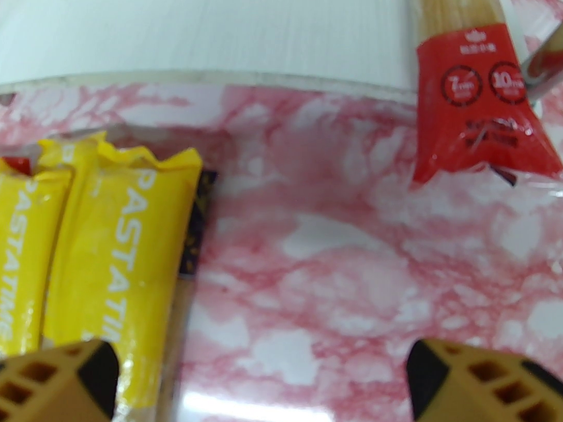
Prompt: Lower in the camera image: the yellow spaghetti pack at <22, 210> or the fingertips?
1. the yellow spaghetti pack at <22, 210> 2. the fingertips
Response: 2

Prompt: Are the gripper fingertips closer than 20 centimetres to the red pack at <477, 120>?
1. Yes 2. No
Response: 1

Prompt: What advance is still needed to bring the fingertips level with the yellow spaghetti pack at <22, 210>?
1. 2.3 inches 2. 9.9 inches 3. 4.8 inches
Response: 3

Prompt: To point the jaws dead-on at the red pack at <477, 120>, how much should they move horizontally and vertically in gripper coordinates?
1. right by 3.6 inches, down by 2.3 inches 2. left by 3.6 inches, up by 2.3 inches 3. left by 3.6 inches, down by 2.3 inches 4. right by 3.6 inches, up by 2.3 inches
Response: 4

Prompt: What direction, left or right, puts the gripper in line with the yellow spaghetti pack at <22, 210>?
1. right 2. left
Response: 2

